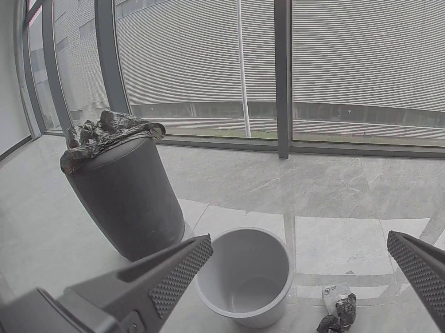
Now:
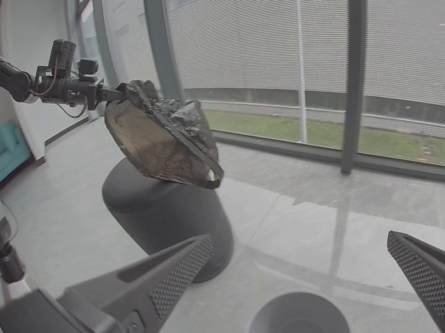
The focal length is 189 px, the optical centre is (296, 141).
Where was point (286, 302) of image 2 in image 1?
[231, 247]
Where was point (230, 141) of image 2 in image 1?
[175, 142]
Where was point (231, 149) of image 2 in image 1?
[177, 149]
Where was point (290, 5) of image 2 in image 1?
[227, 14]
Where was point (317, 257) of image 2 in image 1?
[261, 224]
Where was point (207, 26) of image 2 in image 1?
[153, 34]
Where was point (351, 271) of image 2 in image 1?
[293, 231]
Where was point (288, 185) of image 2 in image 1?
[232, 172]
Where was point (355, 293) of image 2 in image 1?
[299, 248]
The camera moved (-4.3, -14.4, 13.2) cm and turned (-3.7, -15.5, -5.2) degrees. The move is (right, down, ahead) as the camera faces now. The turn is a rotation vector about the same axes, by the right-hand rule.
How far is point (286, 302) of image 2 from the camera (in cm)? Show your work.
In image 1: (231, 247)
Lens distortion: too large to triangulate
Estimated depth ≈ 36.5 cm
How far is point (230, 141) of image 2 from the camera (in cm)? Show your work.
In image 1: (175, 142)
Lens distortion: too large to triangulate
Estimated depth ≈ 133.6 cm
